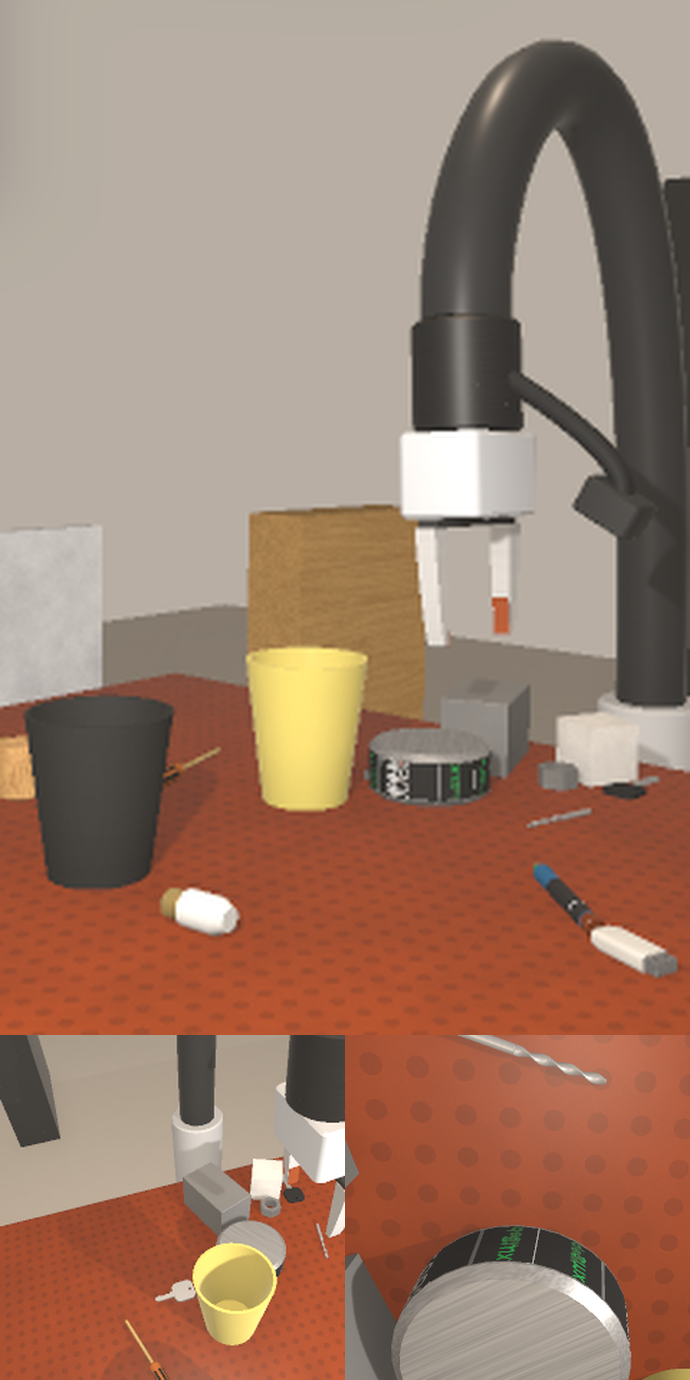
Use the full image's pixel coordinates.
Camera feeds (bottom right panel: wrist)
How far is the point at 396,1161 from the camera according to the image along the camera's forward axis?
8.41 inches

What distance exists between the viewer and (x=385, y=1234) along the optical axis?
227mm

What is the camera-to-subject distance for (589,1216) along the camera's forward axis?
0.213 metres

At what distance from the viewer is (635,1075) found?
19.0cm

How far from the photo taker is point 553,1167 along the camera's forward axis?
0.207 m

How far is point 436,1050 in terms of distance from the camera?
0.641 ft
